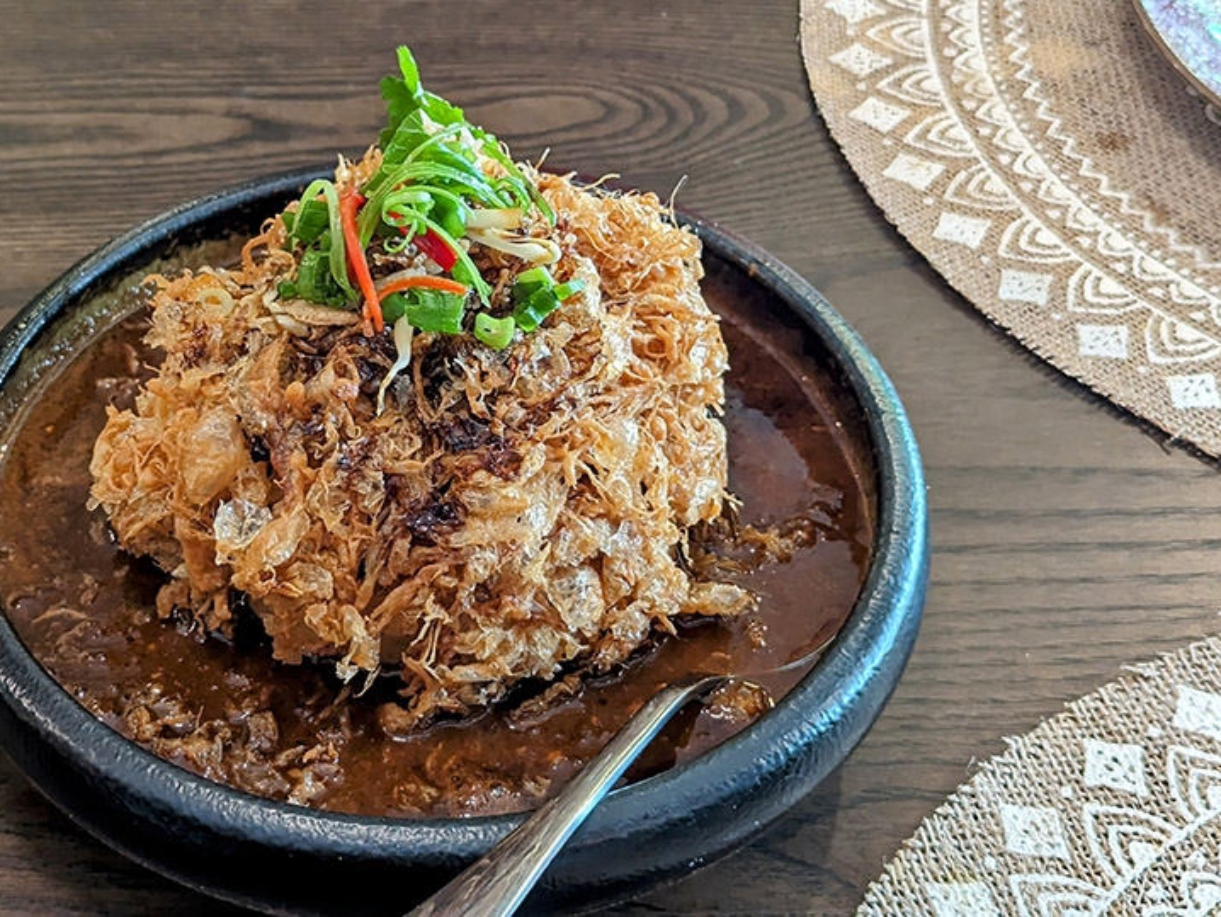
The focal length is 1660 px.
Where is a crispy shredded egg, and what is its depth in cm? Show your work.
Pixel: (437, 463)
Edges: (90, 504), (723, 432)
Apparent size = √((723 − 90)² + (504 − 432)²) = 637 px
Real size ≈ 15.7 cm
Depth = focal length × real size / apparent size = 1660 × 15.7 / 637 = 40.9 cm
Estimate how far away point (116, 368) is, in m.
0.476
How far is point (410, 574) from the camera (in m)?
0.403
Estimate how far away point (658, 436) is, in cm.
42.5
